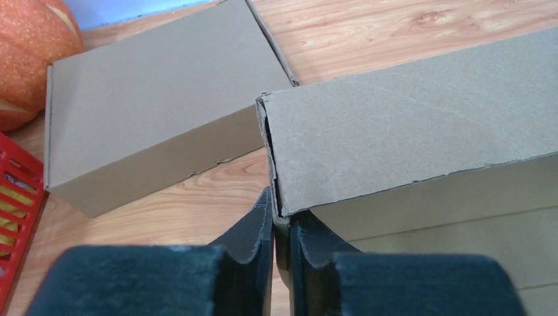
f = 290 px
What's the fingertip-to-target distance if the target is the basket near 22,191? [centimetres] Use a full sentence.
The basket near 22,191 lies roughly 31.1 centimetres from the fingertips.

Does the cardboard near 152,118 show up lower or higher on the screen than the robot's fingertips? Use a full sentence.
The cardboard near 152,118 is higher in the image.

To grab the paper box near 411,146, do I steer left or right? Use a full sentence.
Aligning the TCP with the paper box near 411,146 requires a shift to the right.

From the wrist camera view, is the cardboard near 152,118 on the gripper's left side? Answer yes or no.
Yes.

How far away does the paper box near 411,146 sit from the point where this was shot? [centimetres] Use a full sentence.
Looking through the camera, the paper box near 411,146 is about 11.7 centimetres away.

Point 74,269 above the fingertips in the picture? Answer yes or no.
No.

